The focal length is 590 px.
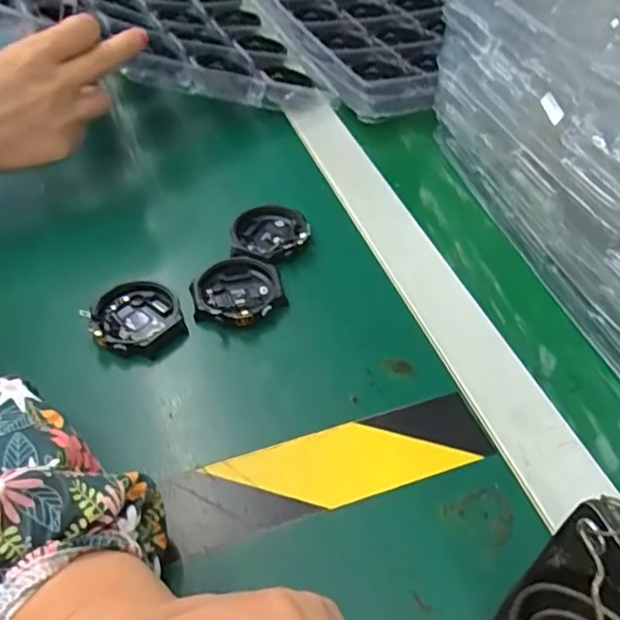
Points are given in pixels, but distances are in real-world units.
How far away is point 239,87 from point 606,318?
0.325 meters

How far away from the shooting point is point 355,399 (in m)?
0.311

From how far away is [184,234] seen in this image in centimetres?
55.5

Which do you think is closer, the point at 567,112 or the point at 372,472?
the point at 372,472

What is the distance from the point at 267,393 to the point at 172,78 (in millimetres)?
277

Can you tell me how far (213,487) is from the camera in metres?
0.278

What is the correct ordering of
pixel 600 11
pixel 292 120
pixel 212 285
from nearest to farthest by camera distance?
pixel 212 285
pixel 600 11
pixel 292 120

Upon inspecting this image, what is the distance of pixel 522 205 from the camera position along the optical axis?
38.5 cm

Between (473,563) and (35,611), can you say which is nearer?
(35,611)

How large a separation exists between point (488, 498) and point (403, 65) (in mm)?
431

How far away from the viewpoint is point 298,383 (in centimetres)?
32.0

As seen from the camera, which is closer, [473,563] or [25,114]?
[473,563]

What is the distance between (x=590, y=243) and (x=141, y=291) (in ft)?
0.846

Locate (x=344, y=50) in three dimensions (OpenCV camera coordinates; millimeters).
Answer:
(33, -254, 581)

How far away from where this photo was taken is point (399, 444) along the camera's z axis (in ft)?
0.966

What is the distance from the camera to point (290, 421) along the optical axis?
30.3 centimetres

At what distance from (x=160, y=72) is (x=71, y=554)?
1.201 feet

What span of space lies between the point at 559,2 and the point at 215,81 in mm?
257

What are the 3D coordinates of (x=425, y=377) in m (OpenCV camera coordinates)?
(0.063, 0.037, 0.324)

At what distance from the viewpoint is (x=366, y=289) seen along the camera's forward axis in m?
0.369

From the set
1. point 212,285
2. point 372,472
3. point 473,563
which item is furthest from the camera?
point 212,285

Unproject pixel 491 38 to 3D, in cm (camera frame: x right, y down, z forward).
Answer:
(11.6, -17.3, 38.0)

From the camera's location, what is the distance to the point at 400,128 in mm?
555
